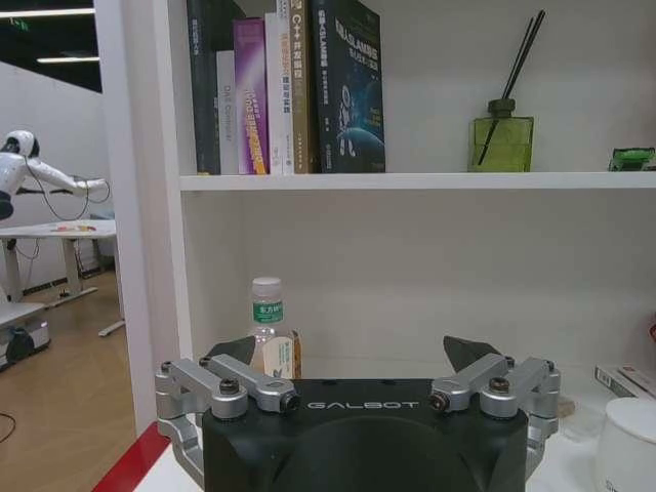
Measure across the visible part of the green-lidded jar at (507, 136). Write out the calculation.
Real size ≈ 9.3 cm
Endpoints: (472, 134), (532, 138)
Apparent size = √((532 - 472)² + (138 - 134)²) = 60 px
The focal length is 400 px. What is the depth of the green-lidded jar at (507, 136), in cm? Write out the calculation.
Depth = focal length × real size / apparent size = 400 × 9.3 / 60 = 62.0 cm
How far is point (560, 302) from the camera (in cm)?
71.2
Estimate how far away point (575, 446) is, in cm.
51.1
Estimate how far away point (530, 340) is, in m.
0.73
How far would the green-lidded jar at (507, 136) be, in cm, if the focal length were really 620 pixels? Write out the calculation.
Depth = focal length × real size / apparent size = 620 × 9.3 / 60 = 96.1 cm
